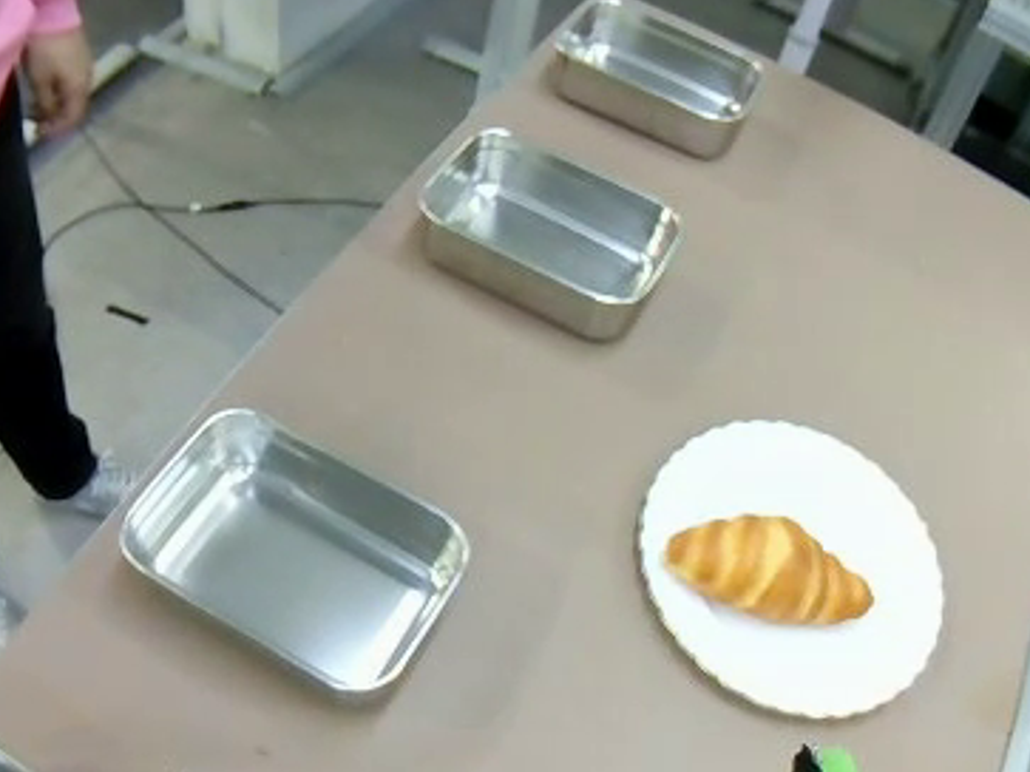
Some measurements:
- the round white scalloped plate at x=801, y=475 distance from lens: 28 inches
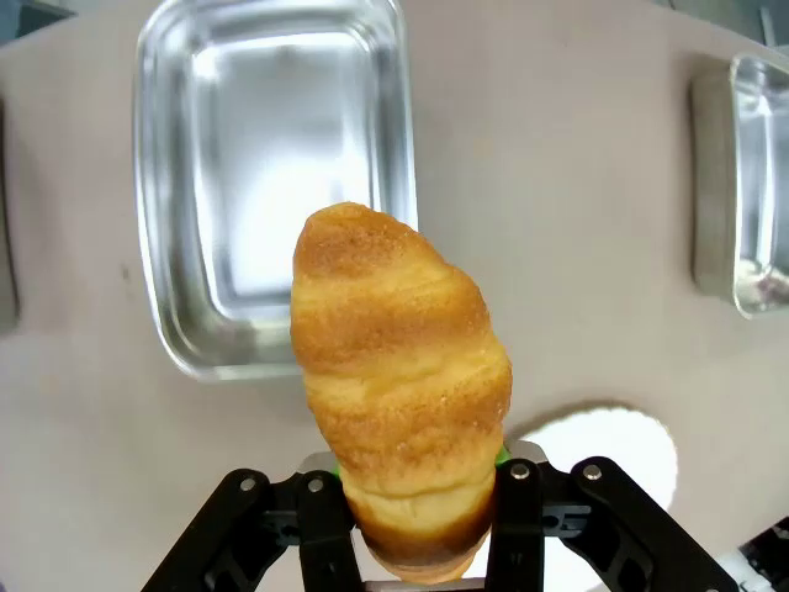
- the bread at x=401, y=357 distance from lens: 4 inches
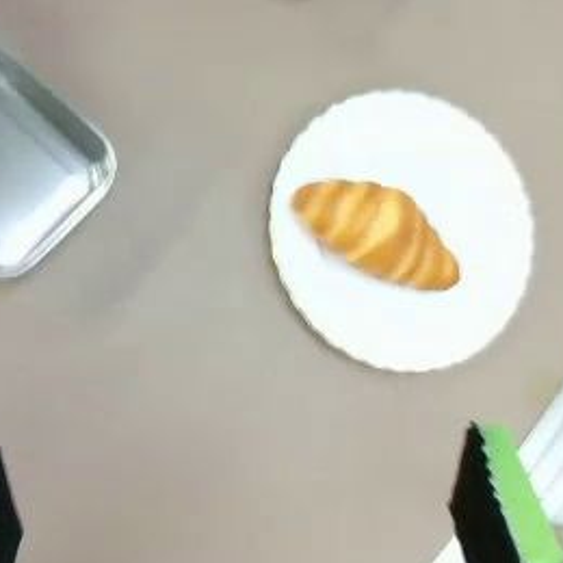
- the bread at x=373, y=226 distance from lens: 22 inches
